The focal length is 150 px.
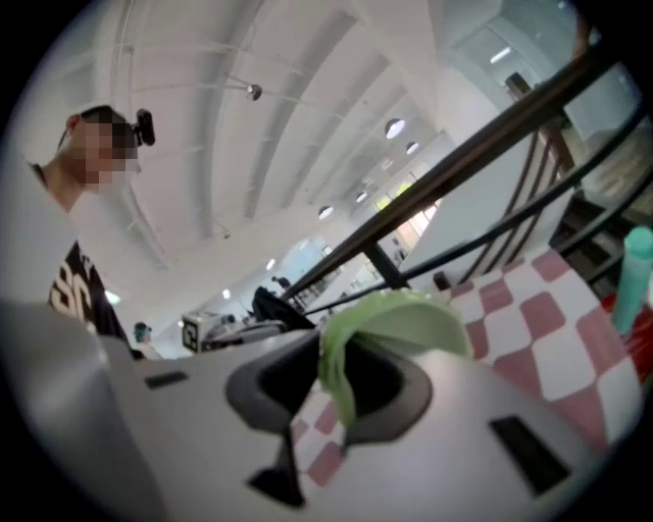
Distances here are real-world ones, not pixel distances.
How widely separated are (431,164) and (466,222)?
5.27 m

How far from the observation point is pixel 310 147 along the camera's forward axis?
3647mm

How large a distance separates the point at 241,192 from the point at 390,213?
13.567 feet

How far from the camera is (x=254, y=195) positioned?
387.3 centimetres

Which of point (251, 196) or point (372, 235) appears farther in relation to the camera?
point (251, 196)

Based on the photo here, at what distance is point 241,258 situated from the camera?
13.869 feet

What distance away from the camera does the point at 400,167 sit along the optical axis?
212.23 inches

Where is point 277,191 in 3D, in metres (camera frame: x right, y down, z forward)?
(-1.553, -2.036, 4.292)

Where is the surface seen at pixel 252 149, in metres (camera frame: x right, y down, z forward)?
(-1.585, -2.282, 2.623)

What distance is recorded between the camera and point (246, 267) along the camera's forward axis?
4.27 metres

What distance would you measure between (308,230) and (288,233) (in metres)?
0.81

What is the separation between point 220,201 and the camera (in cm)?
307.6

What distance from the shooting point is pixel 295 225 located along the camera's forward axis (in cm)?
534.8

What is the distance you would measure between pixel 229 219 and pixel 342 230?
13.728 ft

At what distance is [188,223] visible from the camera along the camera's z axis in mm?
2767

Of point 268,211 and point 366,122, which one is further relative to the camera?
point 268,211
